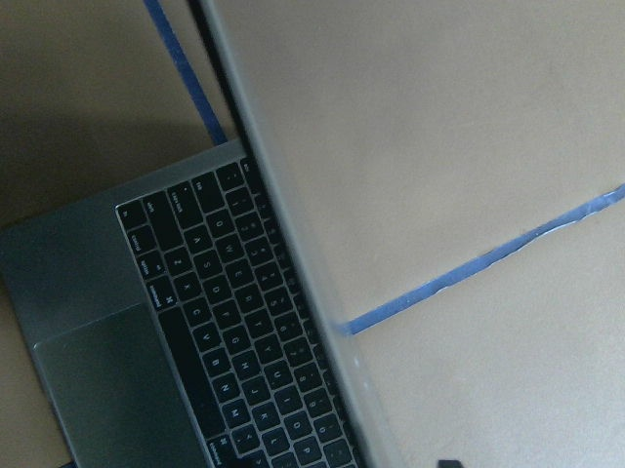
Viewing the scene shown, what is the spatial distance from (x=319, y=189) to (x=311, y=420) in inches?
6.51

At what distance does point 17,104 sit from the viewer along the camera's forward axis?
1.091ft

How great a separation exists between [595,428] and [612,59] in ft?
0.883

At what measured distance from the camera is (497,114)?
331 millimetres

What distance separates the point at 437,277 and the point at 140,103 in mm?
251

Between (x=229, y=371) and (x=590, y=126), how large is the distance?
316 millimetres

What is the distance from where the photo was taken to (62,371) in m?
0.323

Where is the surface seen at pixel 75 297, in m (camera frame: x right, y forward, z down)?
(-0.170, 0.325, 0.044)

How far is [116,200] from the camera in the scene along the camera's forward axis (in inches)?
12.86

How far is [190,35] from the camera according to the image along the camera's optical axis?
334mm

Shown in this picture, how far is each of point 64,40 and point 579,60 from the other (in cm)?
37.9

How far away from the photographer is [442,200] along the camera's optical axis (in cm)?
33.0

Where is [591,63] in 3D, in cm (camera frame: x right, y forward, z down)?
(20.4, 33.2, -12.7)

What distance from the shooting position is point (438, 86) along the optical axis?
332mm

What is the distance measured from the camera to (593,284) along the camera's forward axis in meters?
0.327

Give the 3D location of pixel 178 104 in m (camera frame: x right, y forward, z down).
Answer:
(-0.099, 0.332, -0.097)

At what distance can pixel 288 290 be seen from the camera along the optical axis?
0.322 meters

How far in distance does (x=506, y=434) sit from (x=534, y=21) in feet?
0.989
